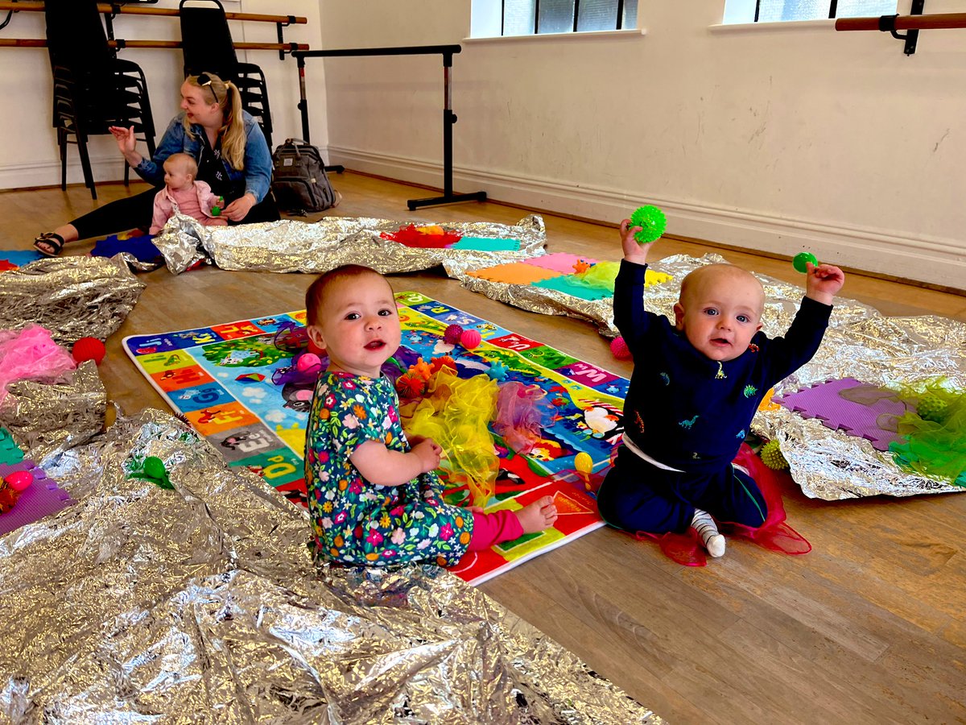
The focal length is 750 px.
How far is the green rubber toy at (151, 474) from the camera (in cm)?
147.6
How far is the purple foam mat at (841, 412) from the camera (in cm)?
189.3
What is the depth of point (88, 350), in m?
2.111
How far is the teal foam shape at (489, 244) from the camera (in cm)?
351.8
